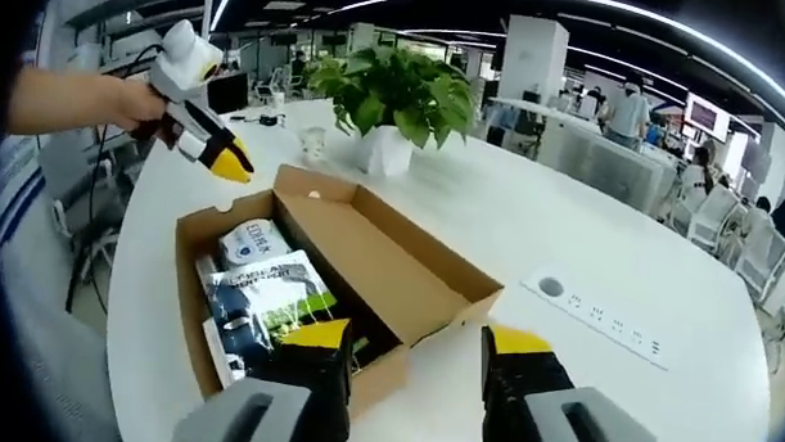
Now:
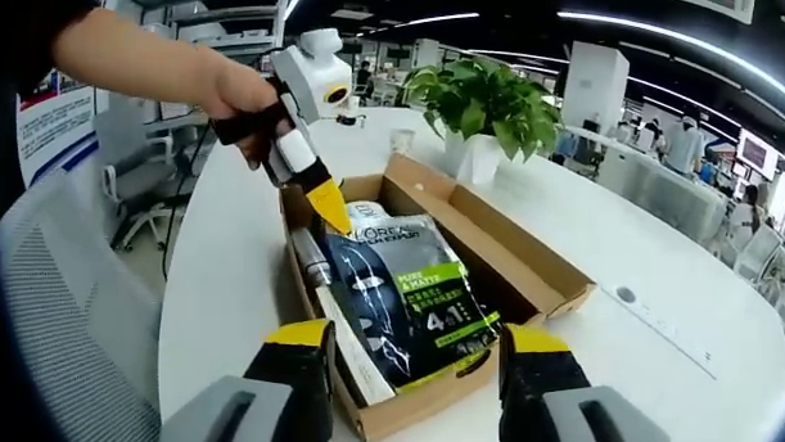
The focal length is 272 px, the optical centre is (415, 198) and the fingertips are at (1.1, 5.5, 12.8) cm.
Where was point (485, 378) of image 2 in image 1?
[374, 398]
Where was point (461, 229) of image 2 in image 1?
[358, 237]
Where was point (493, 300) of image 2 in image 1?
[362, 326]
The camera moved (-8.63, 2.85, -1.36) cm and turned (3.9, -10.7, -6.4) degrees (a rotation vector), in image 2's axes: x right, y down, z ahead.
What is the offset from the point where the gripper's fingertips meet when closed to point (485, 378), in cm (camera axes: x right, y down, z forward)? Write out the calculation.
Same point in image 1: (374, 398)
Lens distortion: too large to triangulate
Depth: about 18.3 cm
Right of the camera: about 5.7 cm
Down from the camera: about 14.8 cm
From the fingertips = (right, down, depth) - fingertips = (5.7, 14.8, 18.3) - (1.1, 5.5, 12.8) = (4.6, 9.3, 5.5) cm
Is that point where the fingertips would close? no
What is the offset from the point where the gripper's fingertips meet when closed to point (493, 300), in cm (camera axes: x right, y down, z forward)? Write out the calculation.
Same point in image 1: (362, 326)
Lens distortion: too large to triangulate
Depth: about 22.3 cm
Right of the camera: about 7.0 cm
Down from the camera: about 9.0 cm
From the fingertips = (right, down, depth) - fingertips = (7.0, 9.0, 22.3) - (1.1, 5.5, 12.8) = (5.9, 3.5, 9.5) cm
Is that point where the fingertips would close? no
